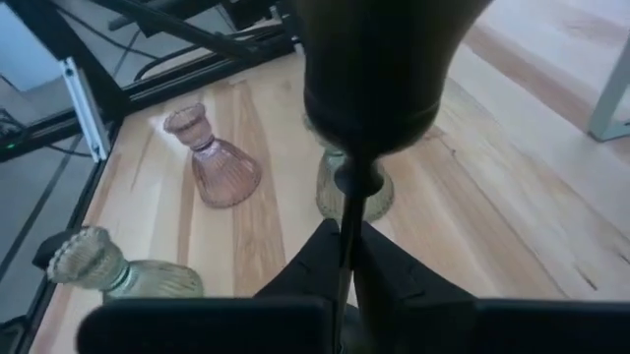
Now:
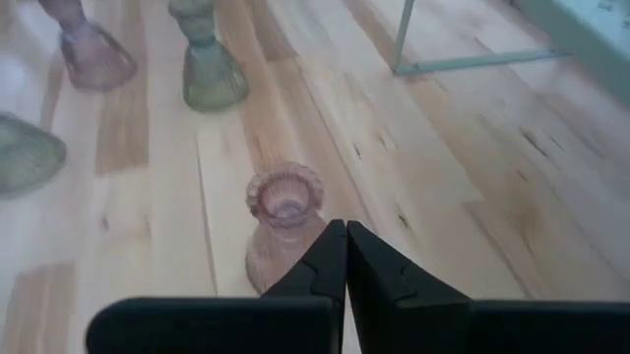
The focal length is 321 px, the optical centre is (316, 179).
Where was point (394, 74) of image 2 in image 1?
[596, 141]
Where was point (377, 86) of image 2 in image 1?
[576, 162]
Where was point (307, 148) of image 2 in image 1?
[502, 277]
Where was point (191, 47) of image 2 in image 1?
[328, 155]
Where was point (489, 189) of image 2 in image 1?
out of view
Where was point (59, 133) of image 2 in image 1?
[193, 262]
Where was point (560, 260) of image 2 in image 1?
out of view
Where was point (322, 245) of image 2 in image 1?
on the gripper
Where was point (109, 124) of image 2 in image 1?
[241, 248]
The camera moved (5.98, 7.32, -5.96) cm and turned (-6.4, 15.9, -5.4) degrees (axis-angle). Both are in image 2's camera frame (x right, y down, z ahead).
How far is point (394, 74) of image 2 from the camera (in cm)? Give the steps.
Match in image 1: (596, 141)
Lens distortion: small
With the camera's turn undone = (596, 141) rotated by (6.4, -15.9, 5.4) degrees = (473, 132)
Parallax in x = 473 − 394 = 79 px
Pixels from centre = 473 − 316 = 157 px
Depth = (focal length × move right − pixels from centre × move ahead) ÷ parallax = (321 × 5.98 − 157 × (-5.96)) ÷ 79 = (1919.58 − (-935.72)) ÷ 79 = 2855.3 ÷ 79 = 36.1 cm
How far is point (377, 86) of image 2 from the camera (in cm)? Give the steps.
Match in image 1: (576, 162)
Lens distortion: small
With the camera's turn undone = (576, 162) rotated by (6.4, -15.9, 5.4) degrees = (456, 148)
Parallax in x = 456 − 377 = 79 px
Pixels from centre = 456 − 316 = 140 px
Depth = (focal length × move right − pixels from centre × move ahead) ÷ parallax = (321 × 5.98 − 140 × (-5.96)) ÷ 79 = (1919.58 − (-834.4)) ÷ 79 = 2753.98 ÷ 79 = 34.9 cm
